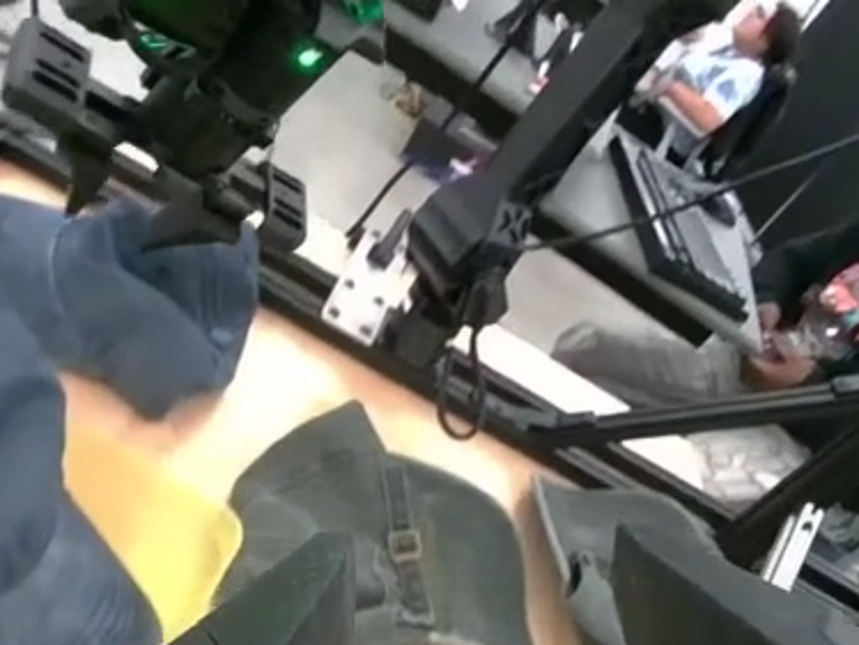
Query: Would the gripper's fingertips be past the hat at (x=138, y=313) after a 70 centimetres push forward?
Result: yep
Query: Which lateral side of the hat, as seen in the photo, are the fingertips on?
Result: right
